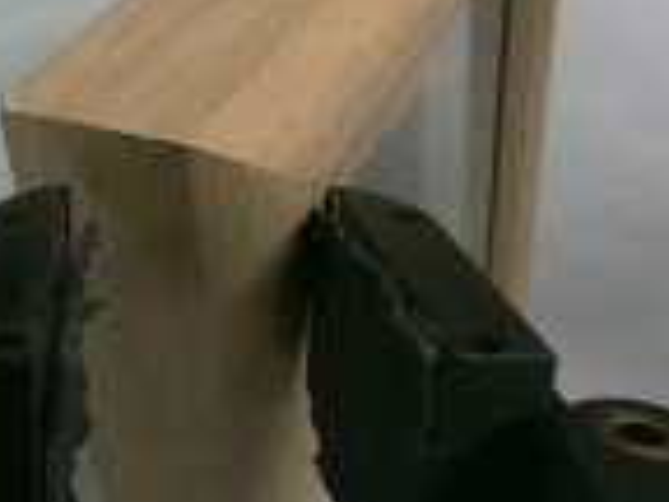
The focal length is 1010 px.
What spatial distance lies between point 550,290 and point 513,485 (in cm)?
19.6

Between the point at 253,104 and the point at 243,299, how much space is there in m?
0.017

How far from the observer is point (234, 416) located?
9.7 centimetres

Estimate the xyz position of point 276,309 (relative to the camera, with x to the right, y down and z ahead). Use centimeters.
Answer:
(-0.6, 0.5, 9.5)

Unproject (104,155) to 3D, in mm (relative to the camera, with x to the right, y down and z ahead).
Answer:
(-20, -8, 85)

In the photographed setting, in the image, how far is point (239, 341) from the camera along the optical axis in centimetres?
9.3

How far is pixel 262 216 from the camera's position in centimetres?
8.7

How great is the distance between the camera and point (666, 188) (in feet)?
1.021

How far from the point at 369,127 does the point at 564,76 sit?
0.242 metres

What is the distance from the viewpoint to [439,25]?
4.60 inches

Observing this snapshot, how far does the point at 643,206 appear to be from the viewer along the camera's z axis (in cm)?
30.3

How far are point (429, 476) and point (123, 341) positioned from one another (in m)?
0.037

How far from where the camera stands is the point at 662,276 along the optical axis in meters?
0.286

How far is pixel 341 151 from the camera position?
97mm

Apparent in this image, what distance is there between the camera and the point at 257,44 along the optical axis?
9.3 centimetres

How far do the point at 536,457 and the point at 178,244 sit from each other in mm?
33

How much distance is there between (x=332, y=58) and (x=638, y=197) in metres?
0.225

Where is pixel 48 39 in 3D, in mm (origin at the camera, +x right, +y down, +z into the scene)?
(-78, -59, 268)
